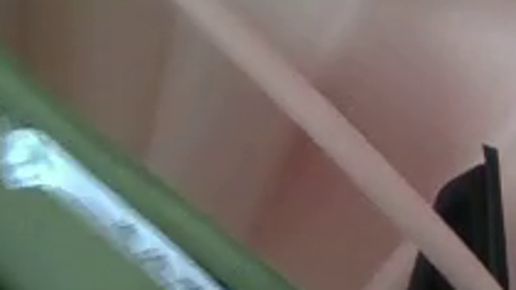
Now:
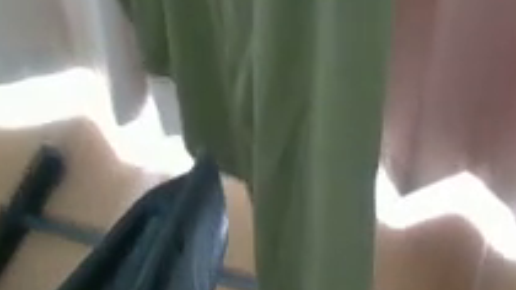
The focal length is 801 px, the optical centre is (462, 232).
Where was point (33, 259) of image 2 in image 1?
out of view
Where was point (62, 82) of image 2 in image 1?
out of view
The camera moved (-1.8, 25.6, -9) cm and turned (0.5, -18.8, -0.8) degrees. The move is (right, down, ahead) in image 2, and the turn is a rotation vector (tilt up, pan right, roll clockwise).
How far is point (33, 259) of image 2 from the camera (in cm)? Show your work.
Match in image 1: out of view, so can't triangulate
Depth ≈ 100.5 cm
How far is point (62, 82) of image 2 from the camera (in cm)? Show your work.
Match in image 1: out of view, so can't triangulate
Depth ≈ 105.6 cm
